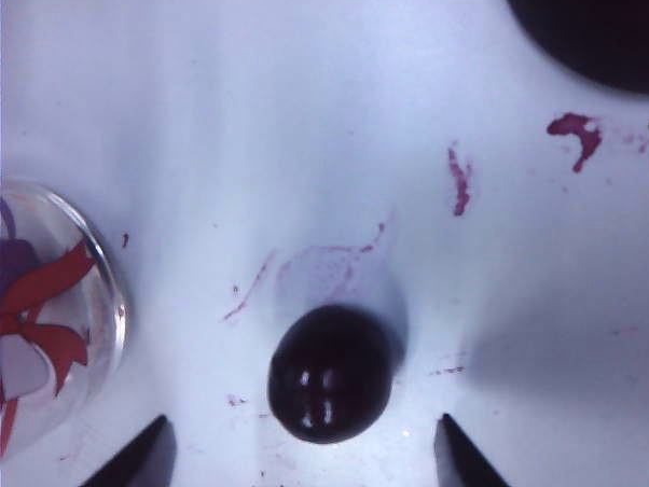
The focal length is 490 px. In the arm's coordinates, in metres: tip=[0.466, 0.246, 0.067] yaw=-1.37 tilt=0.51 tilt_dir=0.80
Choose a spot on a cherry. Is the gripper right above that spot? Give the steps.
Cherry: pixel (331, 374)
Spot straight below the gripper: (319, 400)
Offset right in the picture ≈ 0.002 m
Offset up in the picture ≈ 0.005 m
Picture right, in the arm's axes = (cos(yaw), sin(yaw)) = (cos(-1.37), sin(-1.37)) = (0.199, -0.980)
Picture up, in the arm's axes = (-sin(yaw), cos(yaw)) = (0.980, 0.199)
Move = offset right · picture right + offset up · picture up = 0.002 · (0.199, -0.980) + 0.005 · (0.980, 0.199) = (0.005, -0.001) m
Goal = tip + move = (0.466, 0.246) + (0.005, -0.001) = (0.471, 0.245) m
Distance to move = √(0.005² + (-0.001)²) = 0.005 m
Lined up (within 0.02 m)? 0.005 < 0.02, so yes
